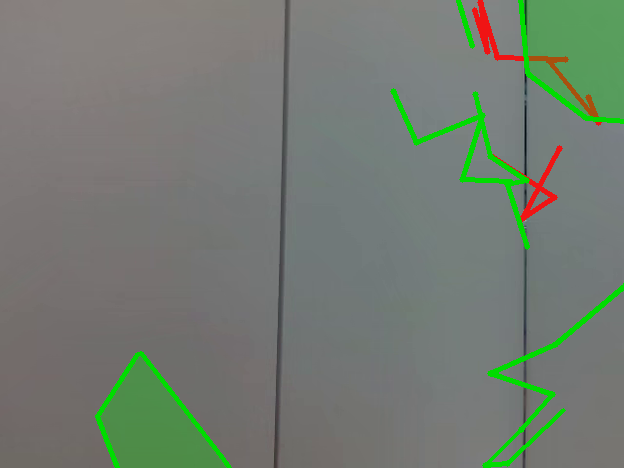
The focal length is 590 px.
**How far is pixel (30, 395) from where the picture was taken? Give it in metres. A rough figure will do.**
0.28 meters.

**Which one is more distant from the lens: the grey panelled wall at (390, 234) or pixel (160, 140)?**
The grey panelled wall at (390, 234).

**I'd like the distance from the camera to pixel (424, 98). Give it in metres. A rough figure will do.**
0.54 meters.

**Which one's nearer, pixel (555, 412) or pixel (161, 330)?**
Pixel (161, 330).

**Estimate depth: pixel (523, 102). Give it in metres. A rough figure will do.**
0.70 meters.

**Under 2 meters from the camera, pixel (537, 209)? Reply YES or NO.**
YES.

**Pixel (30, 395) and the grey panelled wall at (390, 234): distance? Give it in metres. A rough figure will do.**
0.30 meters.

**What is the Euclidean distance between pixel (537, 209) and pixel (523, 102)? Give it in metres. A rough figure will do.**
0.13 meters.

